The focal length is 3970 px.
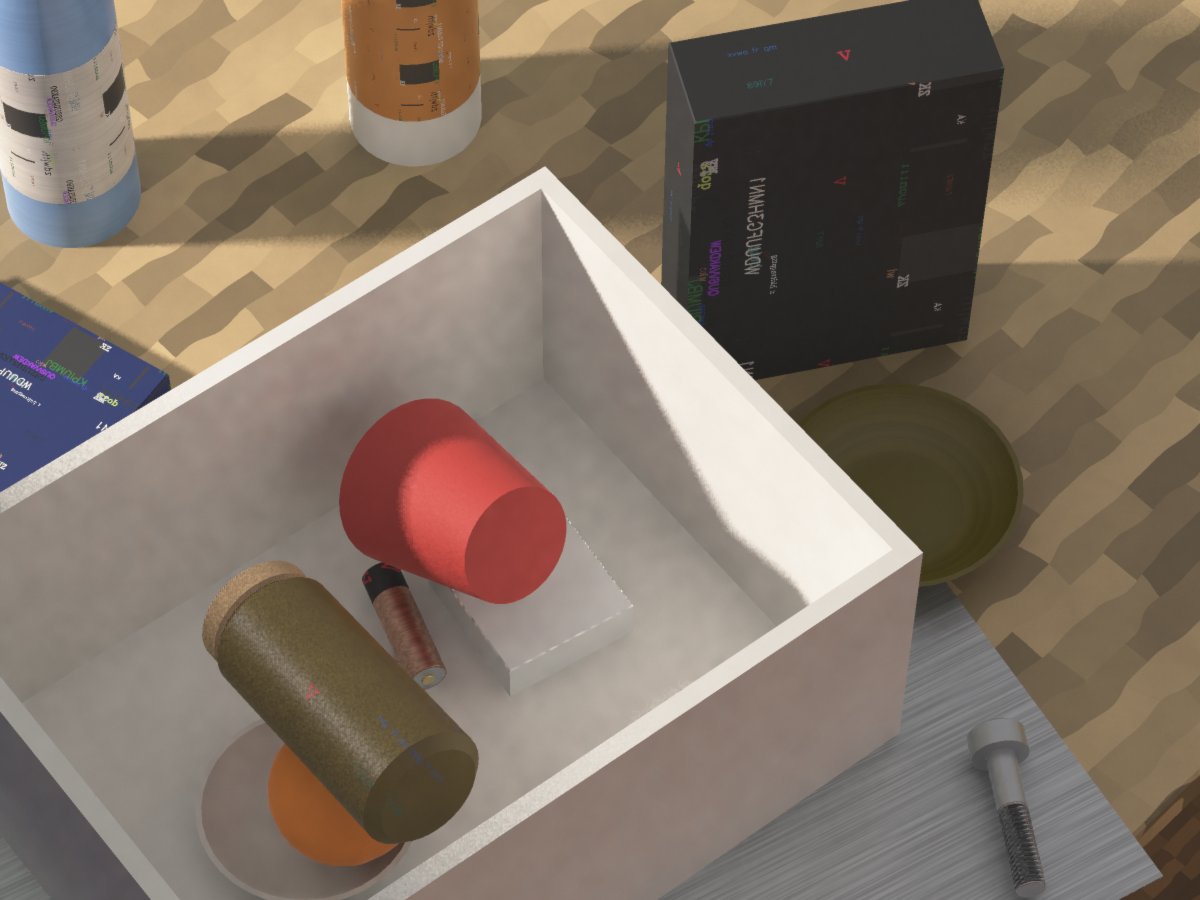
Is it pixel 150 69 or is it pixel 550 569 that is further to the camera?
pixel 150 69

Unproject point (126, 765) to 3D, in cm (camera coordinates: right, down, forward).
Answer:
(-24.3, 16.2, 203.5)

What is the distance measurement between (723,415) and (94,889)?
1.287 ft

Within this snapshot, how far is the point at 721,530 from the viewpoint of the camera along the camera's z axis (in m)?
2.078

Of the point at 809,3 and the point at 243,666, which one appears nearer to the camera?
the point at 243,666

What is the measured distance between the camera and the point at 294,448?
80.97 inches

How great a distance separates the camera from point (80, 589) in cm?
201.6

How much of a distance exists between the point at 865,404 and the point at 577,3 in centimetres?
34.1

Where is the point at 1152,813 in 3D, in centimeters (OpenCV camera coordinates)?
(28.2, 18.5, 202.6)

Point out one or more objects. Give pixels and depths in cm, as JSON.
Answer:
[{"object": "jar", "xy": [340, 702], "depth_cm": 188.0}, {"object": "battery", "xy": [404, 624], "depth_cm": 205.9}]

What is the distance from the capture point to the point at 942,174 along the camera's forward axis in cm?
206.5

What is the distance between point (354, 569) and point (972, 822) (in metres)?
0.353

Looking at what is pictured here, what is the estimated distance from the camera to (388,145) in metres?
2.253

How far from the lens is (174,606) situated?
2088 mm

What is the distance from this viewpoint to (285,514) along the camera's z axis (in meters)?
2.097

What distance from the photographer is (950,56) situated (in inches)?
79.05

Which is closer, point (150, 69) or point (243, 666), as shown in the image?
point (243, 666)

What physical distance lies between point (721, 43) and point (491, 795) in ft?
1.312
